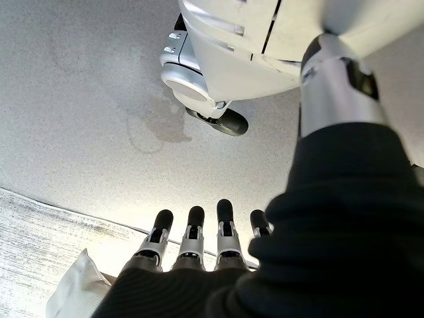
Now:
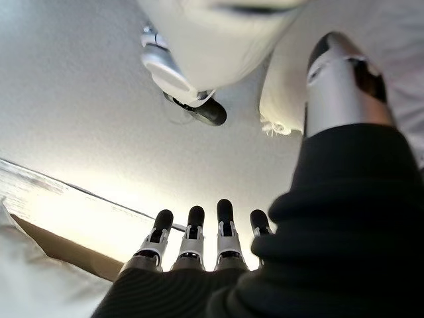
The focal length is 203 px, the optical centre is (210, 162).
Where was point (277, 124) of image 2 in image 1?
hidden
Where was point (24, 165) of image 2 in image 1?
[87, 212]
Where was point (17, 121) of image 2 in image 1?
[87, 169]
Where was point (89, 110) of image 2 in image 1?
[160, 153]
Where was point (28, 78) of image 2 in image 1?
[103, 127]
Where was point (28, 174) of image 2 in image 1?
[92, 222]
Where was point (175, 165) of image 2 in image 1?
[241, 199]
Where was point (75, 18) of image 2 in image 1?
[154, 72]
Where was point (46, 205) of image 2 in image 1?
[108, 252]
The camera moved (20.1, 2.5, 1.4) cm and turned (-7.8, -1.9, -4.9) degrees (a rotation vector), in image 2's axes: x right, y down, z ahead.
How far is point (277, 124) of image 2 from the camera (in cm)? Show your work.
In image 1: hidden, so can't triangulate
Depth by eye ≈ 50.2 cm
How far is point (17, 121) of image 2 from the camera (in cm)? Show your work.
In image 1: (87, 169)
Lens distortion: small
Without the rotation = (87, 169) rotated by (7.8, 1.9, 4.9) degrees = (96, 131)
Parallax in x = 96 - 17 = 79 px
Pixels from centre = 96 - 210 = -114 px
Depth = (focal length * move right - pixels from centre * move ahead) / parallax = (203 * 20.1 - (-114) * 1.4) / 79 = (4080.3 - (-159.6)) / 79 = 4239.9 / 79 = 53.7 cm
